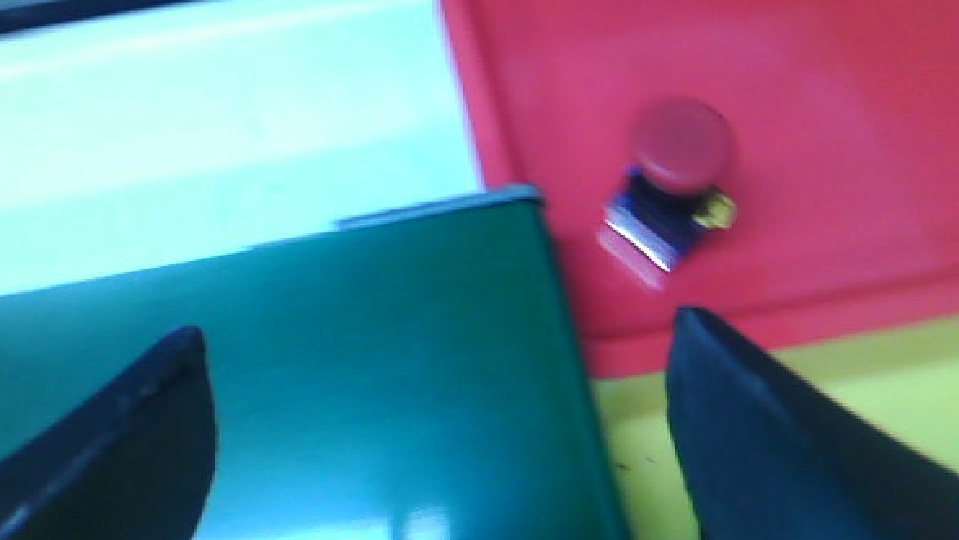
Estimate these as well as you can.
Question: Should the TCP slide left or right to align with the red button? Answer in a sentence.
Answer: The answer is right.

Question: How far past the fingertips, in the pointing direction, is the red button? Round it. Tell me briefly.
Answer: Close to 7 inches.

